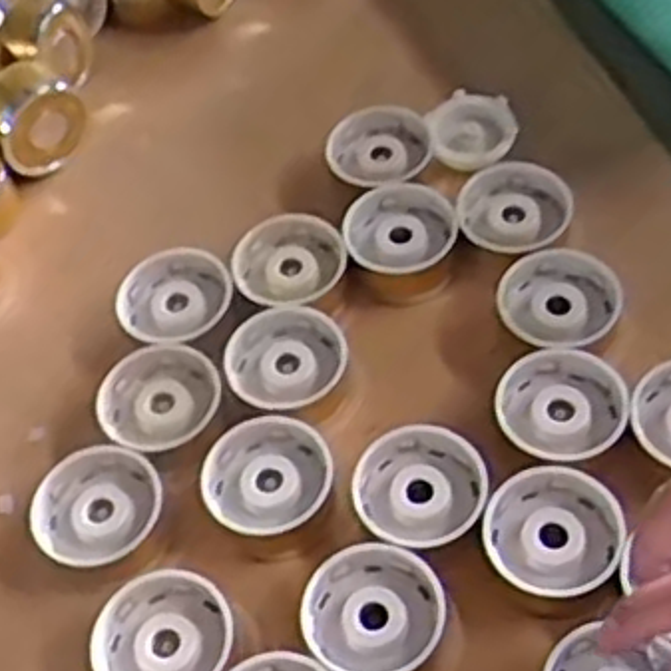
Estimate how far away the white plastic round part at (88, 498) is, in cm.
60.8
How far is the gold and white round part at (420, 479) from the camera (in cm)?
58.6
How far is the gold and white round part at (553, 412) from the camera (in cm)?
60.7
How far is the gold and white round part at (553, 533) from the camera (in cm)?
56.9
